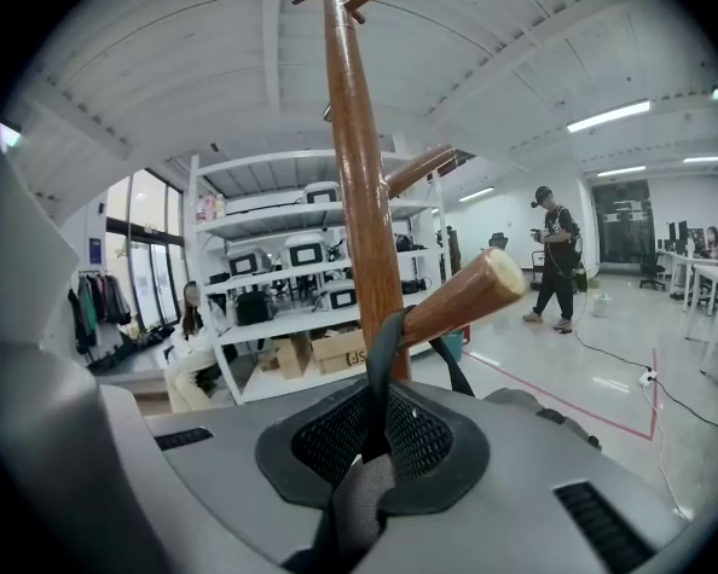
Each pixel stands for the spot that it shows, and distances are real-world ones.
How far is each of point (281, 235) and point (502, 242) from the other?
4.500 metres

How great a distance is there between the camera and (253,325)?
1370mm

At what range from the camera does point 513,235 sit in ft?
11.427

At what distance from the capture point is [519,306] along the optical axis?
226.2cm

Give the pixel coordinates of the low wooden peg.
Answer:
[464, 301]

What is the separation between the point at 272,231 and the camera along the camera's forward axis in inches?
63.45

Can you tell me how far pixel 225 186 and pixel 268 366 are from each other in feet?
5.350

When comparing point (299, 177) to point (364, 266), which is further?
point (299, 177)

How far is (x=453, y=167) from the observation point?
13.280 feet

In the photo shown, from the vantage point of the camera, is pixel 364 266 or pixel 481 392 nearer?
pixel 364 266

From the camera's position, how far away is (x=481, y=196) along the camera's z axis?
13.633ft

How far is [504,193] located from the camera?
345.7 cm

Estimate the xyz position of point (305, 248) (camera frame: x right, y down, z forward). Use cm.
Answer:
(-39.4, -28.2, 130.4)

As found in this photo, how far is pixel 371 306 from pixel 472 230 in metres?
5.852

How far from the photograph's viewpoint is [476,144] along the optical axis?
2176 mm

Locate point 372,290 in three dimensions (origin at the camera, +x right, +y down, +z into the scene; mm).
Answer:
(9, 2, 112)

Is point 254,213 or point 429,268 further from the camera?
point 429,268

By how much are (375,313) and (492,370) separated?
168.7 centimetres
